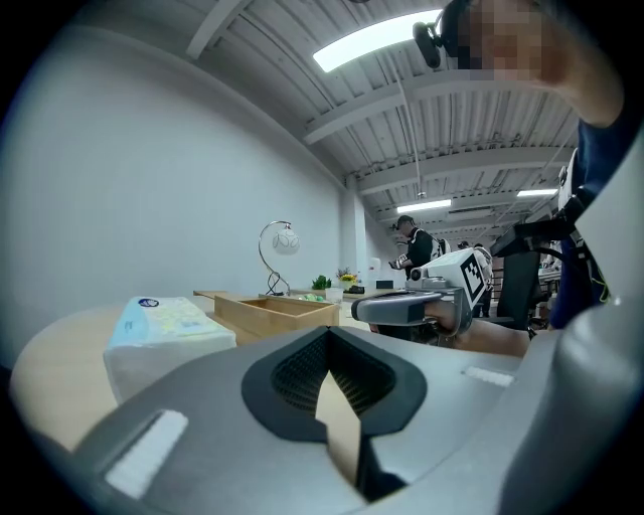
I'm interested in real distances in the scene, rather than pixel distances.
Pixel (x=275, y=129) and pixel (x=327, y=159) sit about 3.2 feet from each other.
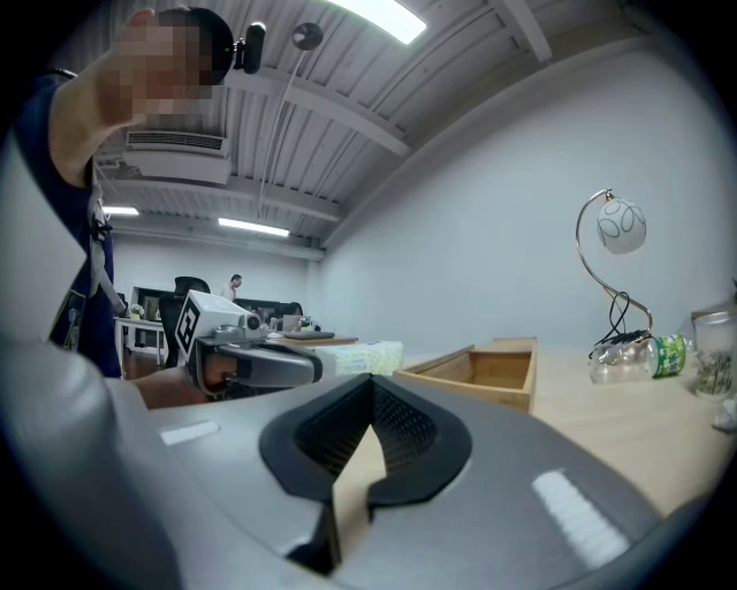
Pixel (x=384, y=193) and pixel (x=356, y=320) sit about 6.0 feet from each other.
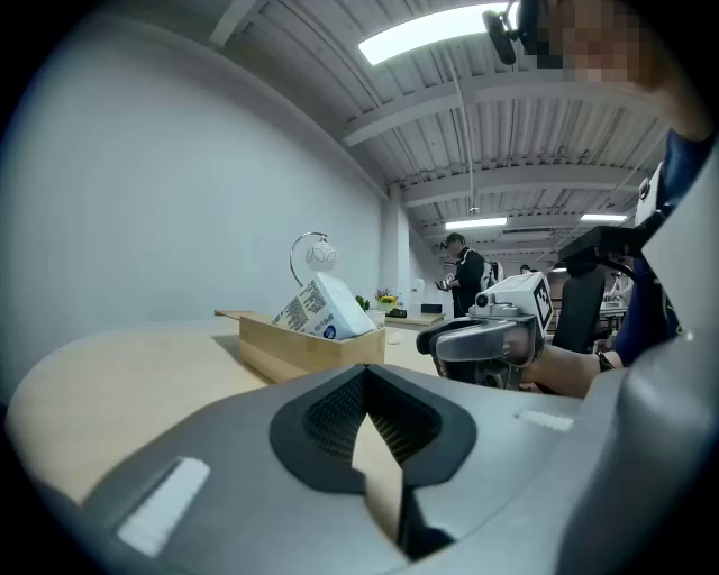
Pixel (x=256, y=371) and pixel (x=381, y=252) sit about 8.0 feet from each other.
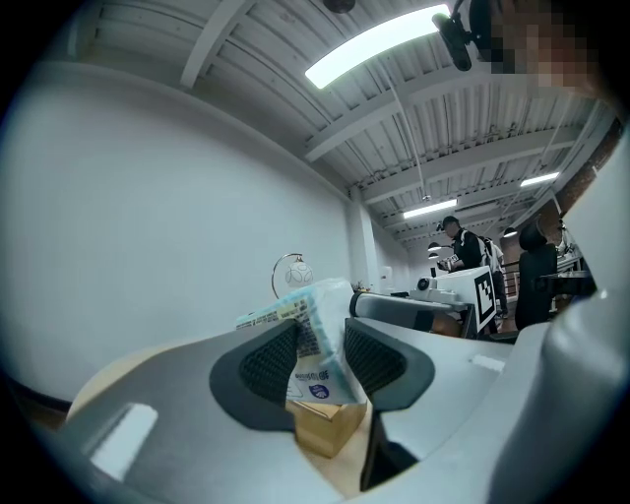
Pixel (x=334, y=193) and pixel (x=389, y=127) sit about 4.3 feet from each other.
